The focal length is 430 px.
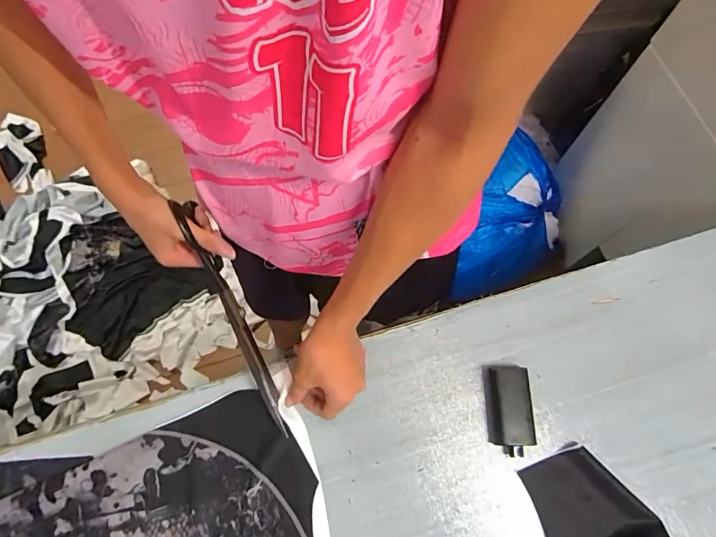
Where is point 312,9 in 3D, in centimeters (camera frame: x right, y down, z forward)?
(-2.1, -12.0, 19.8)

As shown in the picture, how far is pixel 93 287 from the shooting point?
1242 mm

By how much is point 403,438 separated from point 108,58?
1.508 ft

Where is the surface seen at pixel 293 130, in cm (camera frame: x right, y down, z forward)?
(-4.3, -9.1, 28.2)

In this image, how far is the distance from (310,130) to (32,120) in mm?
1681

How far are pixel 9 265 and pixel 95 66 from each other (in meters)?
1.219

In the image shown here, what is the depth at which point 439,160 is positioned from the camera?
283mm

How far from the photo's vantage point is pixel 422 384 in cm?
51.5

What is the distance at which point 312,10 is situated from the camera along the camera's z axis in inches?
7.80

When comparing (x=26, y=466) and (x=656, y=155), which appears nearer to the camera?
(x=26, y=466)

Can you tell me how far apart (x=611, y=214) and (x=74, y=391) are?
147.7cm

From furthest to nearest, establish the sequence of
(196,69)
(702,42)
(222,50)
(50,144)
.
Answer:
(50,144)
(702,42)
(196,69)
(222,50)

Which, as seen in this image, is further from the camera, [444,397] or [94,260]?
[94,260]

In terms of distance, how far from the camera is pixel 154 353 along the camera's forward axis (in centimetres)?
120.4

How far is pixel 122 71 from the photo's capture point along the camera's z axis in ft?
1.054

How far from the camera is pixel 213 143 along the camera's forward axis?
0.314 meters

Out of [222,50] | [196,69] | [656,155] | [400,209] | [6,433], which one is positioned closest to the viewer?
[222,50]

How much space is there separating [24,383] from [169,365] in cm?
38.0

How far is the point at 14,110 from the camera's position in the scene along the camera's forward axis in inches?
59.10

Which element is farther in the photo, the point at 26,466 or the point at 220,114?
the point at 26,466

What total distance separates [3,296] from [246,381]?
3.650 ft

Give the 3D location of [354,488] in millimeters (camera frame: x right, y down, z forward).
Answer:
(-4, 246, 478)

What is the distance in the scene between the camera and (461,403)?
20.01 inches
